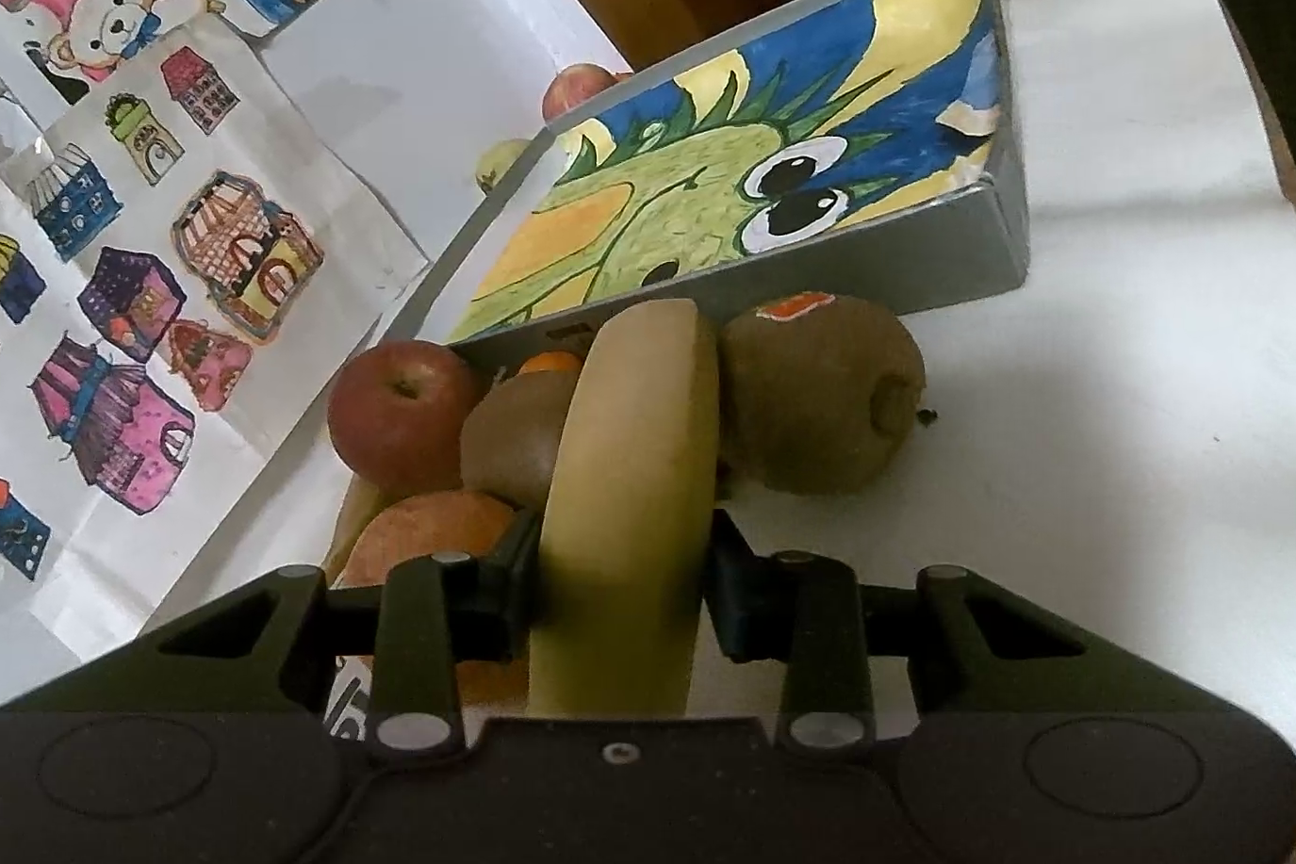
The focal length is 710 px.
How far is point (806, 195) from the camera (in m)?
0.28
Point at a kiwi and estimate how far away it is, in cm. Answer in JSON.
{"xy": [826, 379], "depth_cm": 16.0}
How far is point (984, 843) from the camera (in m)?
0.04
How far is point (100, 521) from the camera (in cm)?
33.0
